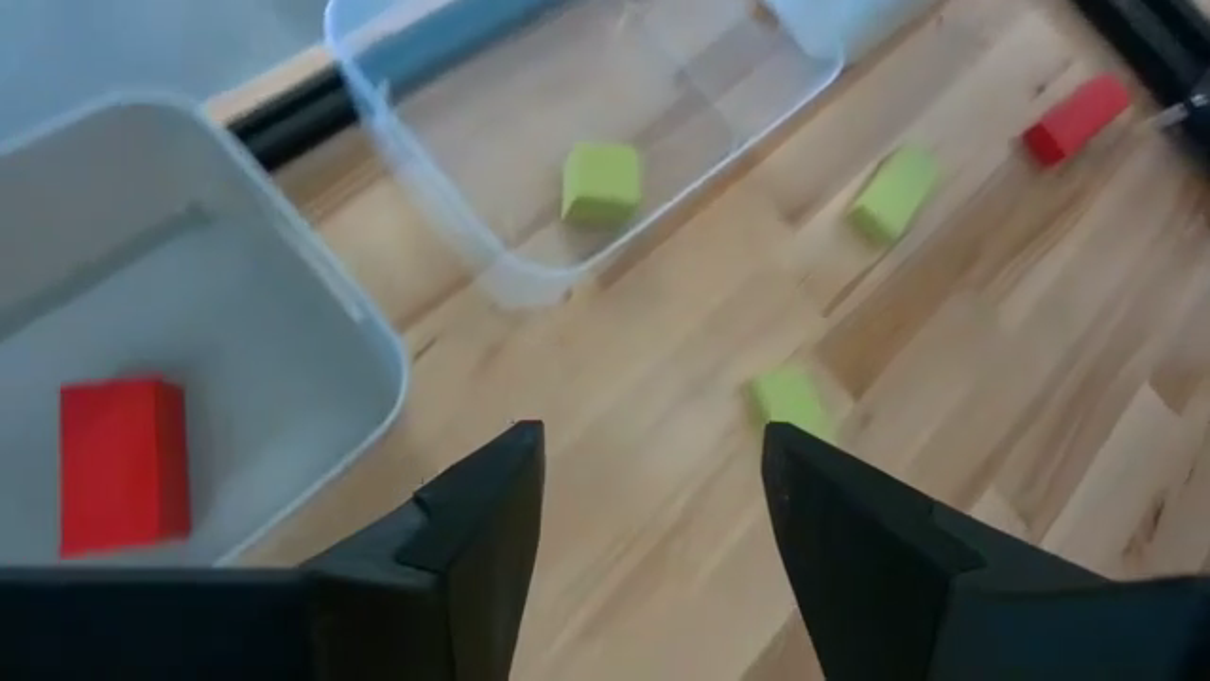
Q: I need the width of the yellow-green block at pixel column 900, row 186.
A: I'd estimate 3.1cm.
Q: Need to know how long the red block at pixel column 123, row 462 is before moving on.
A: Roughly 5.9cm at its longest.
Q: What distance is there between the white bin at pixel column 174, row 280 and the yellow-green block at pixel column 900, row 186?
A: Best guess: 37.0cm.
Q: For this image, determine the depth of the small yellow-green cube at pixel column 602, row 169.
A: Close to 28.3cm.
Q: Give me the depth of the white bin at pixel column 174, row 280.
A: I'd estimate 25.2cm.
